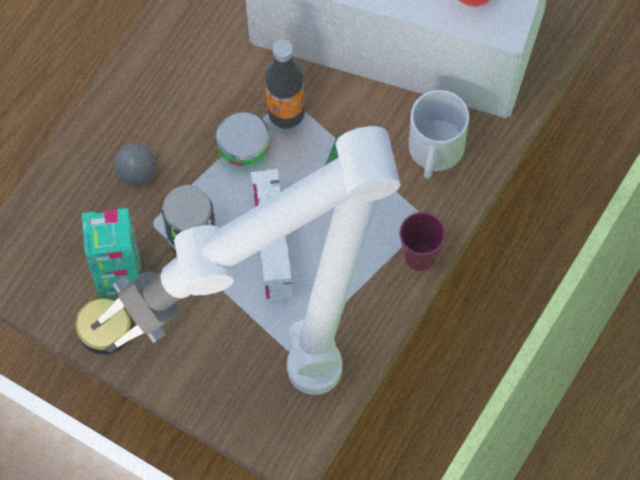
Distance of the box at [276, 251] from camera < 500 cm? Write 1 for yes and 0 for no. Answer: 1
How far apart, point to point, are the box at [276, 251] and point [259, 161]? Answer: approximately 21 cm
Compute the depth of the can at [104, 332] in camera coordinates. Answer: approximately 319 cm
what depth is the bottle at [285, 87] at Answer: approximately 322 cm
